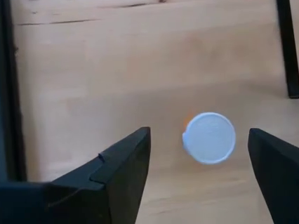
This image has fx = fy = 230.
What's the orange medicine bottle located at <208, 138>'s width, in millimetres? 26 millimetres
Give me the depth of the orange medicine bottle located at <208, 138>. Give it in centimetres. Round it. 12 centimetres
